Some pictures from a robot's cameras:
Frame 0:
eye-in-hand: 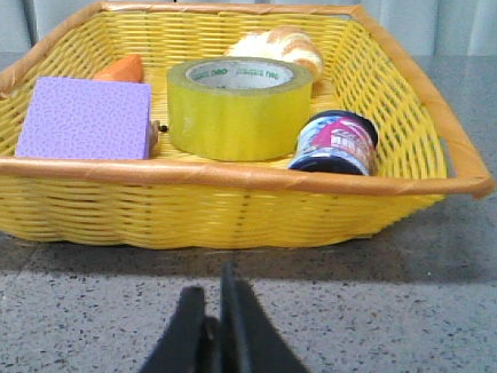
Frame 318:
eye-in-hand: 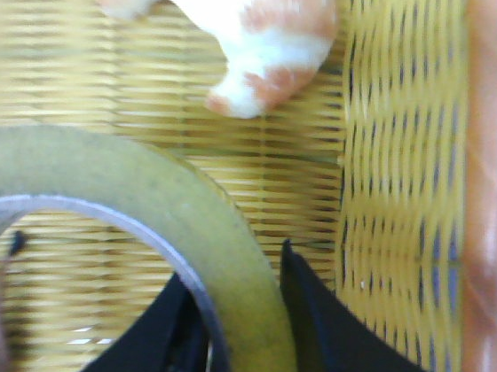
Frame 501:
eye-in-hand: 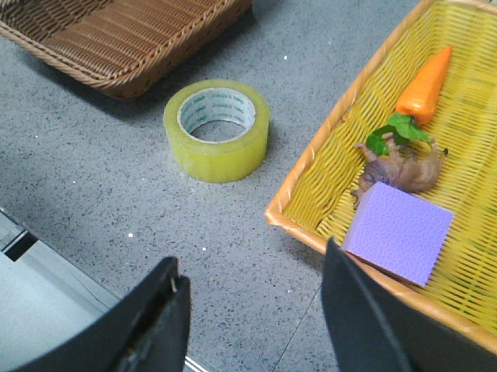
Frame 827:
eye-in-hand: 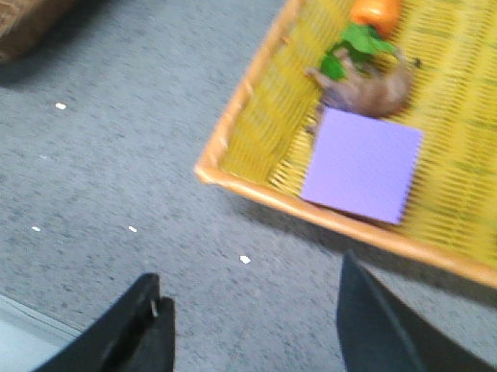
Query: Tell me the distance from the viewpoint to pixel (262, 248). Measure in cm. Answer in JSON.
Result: {"answer_cm": 34.4}
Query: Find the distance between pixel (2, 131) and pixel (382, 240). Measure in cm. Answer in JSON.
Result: {"answer_cm": 32.7}
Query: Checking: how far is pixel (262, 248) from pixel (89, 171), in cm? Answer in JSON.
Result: {"answer_cm": 15.4}
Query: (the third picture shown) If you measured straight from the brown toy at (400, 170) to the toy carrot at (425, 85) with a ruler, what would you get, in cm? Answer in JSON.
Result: {"answer_cm": 12.8}
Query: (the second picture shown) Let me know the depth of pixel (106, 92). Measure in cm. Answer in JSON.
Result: {"answer_cm": 19.9}
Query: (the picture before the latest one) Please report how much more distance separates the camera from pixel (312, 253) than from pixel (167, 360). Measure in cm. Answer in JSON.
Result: {"answer_cm": 26.3}
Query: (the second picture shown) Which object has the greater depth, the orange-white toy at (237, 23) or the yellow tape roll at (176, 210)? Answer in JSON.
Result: {"answer": "orange-white toy"}
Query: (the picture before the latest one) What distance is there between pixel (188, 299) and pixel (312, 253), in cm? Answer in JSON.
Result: {"answer_cm": 25.5}
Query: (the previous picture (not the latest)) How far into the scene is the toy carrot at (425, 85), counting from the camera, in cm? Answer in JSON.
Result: {"answer_cm": 42.9}
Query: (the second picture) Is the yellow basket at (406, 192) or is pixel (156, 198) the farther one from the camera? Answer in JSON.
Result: {"answer": "yellow basket at (406, 192)"}
